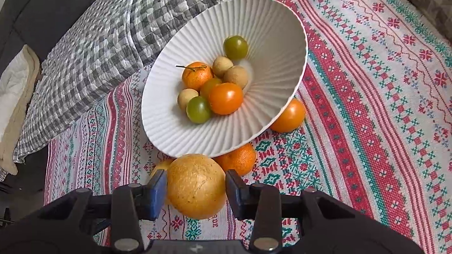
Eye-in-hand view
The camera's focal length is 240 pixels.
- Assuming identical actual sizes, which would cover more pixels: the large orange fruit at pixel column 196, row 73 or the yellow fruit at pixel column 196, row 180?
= the yellow fruit
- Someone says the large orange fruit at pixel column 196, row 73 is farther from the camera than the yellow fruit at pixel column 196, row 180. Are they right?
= yes
